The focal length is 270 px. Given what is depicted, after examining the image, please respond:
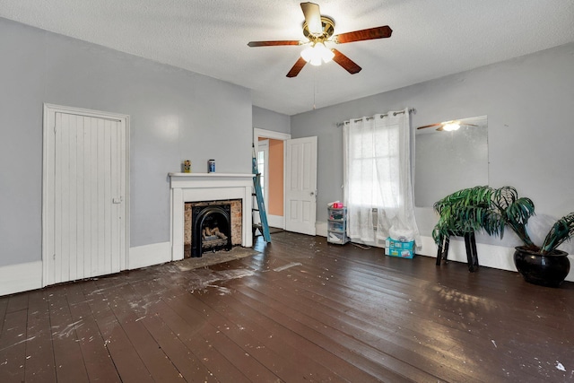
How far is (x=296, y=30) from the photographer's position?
114 inches

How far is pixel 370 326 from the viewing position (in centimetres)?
216

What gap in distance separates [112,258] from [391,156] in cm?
436

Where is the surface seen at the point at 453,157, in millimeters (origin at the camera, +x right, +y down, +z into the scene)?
(2563, -525, 4129)

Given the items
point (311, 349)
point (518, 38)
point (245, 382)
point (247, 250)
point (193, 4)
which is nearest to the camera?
point (245, 382)

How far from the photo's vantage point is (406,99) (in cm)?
450

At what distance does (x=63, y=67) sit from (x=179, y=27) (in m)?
1.43

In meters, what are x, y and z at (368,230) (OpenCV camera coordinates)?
(1.47, 0.70, 4.86)

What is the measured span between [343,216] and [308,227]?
108cm

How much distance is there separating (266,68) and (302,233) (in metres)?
3.50

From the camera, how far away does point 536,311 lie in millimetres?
2414

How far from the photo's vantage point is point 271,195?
705 cm

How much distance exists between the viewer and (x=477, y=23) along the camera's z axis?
275 cm

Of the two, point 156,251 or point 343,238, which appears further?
point 343,238

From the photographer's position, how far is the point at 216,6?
253 cm

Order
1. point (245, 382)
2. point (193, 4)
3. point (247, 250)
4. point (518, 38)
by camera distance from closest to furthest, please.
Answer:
point (245, 382) → point (193, 4) → point (518, 38) → point (247, 250)

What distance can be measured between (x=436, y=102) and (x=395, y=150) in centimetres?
91

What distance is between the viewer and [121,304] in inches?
99.0

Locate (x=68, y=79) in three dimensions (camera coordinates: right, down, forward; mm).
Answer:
(-2489, -1278, 3055)

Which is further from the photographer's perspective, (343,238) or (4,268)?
(343,238)

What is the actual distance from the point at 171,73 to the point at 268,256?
120 inches

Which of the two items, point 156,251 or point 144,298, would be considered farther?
point 156,251

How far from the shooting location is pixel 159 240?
3.74m
